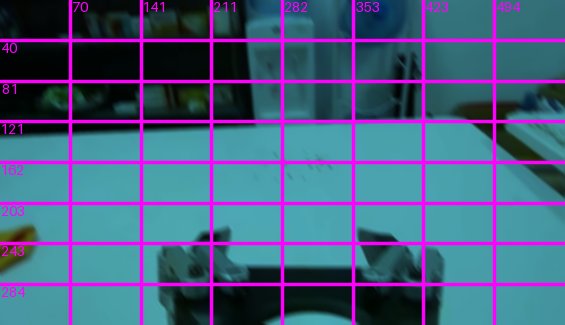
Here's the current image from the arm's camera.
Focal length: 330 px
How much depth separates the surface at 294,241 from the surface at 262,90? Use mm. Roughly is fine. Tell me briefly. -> Roughly 1213 millimeters farther from the camera.
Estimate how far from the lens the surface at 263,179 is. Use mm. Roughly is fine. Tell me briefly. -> Somewhere near 472 millimeters.
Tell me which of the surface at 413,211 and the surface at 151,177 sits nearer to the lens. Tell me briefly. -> Looks like the surface at 413,211.
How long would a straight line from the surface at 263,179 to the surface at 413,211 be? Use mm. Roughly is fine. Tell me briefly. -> I'd say 200 millimeters.
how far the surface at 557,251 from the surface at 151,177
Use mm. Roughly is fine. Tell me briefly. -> 495 millimeters
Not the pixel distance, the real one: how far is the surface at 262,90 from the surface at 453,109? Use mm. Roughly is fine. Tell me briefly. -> ~1169 millimeters
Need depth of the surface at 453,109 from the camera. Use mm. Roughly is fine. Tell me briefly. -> Roughly 1956 millimeters from the viewpoint.
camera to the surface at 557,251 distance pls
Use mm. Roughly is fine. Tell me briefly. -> Maybe 320 millimeters.
